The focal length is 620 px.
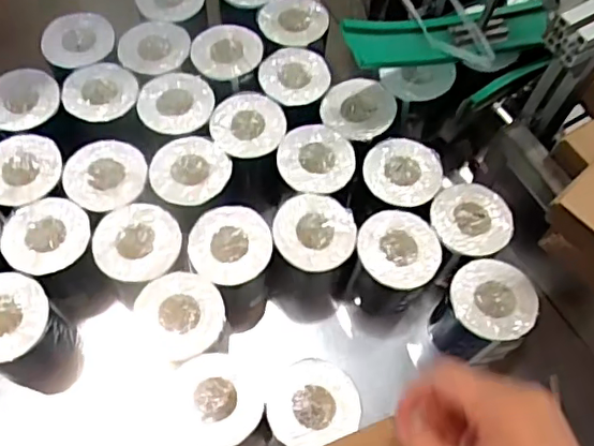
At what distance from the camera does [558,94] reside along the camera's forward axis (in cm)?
70.5

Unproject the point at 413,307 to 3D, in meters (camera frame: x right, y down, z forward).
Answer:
(0.145, 0.105, 0.773)

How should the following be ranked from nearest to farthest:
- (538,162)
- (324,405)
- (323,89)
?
1. (324,405)
2. (538,162)
3. (323,89)

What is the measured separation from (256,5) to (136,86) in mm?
203

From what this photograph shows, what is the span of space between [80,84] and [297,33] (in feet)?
0.921

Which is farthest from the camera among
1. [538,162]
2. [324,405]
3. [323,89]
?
[323,89]

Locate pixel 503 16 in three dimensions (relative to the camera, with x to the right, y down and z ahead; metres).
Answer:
(0.249, -0.249, 0.750)

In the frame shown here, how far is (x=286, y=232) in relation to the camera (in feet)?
2.264

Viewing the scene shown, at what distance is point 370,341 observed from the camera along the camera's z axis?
2.530ft

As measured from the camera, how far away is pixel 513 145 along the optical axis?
0.702 meters

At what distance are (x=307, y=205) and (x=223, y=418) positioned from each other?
24.8 cm

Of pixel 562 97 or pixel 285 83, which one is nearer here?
pixel 562 97

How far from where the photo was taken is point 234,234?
2.255 ft

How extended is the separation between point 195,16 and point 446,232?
448 millimetres

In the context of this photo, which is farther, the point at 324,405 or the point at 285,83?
the point at 285,83

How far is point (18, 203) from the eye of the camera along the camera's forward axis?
69.1 cm

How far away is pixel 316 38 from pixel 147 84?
22.6 centimetres

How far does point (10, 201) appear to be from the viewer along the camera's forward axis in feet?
2.271

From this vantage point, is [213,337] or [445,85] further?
[445,85]

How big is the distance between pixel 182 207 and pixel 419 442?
422mm

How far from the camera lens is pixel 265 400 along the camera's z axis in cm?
61.6

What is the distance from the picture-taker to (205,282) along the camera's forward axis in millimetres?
660

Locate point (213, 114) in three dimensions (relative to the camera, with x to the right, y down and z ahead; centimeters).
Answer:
(-10.1, -13.3, 75.7)
